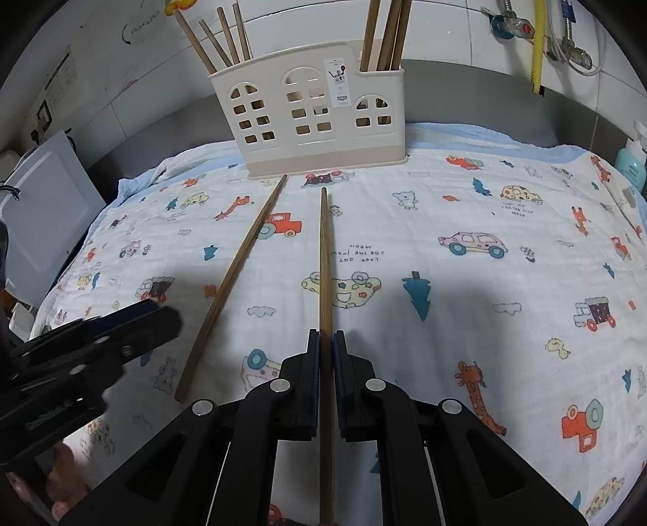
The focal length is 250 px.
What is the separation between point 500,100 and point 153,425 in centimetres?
55.0

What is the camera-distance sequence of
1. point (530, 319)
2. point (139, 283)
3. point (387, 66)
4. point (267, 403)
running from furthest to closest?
point (139, 283) > point (387, 66) > point (530, 319) > point (267, 403)

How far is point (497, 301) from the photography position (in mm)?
131

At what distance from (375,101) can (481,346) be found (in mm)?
227

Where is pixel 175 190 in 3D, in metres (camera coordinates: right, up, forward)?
(-0.233, 0.134, 0.328)

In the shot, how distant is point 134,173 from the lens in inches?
15.53

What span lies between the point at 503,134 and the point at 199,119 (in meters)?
0.501

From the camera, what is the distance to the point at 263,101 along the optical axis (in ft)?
0.657

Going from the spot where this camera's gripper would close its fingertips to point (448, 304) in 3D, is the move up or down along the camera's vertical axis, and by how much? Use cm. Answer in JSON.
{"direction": "up", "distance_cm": 1.9}

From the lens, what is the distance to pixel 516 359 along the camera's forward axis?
10.5 cm

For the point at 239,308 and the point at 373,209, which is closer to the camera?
the point at 239,308

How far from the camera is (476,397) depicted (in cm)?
10.0

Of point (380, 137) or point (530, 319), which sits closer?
point (530, 319)

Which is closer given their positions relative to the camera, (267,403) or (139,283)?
(267,403)

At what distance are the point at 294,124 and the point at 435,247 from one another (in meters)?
0.183

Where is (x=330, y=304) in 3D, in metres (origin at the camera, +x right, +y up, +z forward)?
(0.005, -0.018, 0.150)

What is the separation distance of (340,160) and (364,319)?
0.608 ft

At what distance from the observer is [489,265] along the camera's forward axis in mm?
148

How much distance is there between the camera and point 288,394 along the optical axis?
0.246ft

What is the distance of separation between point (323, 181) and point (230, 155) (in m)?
0.198

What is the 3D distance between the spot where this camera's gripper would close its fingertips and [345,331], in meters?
0.017

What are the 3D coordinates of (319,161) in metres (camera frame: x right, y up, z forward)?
(-0.004, 0.125, 0.254)

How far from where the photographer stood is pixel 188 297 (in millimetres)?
180

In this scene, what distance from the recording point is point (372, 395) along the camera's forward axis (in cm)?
7.4

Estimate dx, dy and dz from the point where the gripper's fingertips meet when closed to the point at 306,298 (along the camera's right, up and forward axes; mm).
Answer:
(-12, 21, 31)

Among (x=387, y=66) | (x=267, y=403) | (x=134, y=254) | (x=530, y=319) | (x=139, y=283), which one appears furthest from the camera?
(x=134, y=254)

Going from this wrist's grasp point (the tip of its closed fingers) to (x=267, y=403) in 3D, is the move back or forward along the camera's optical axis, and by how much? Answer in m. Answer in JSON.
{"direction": "back", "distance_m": 0.060}
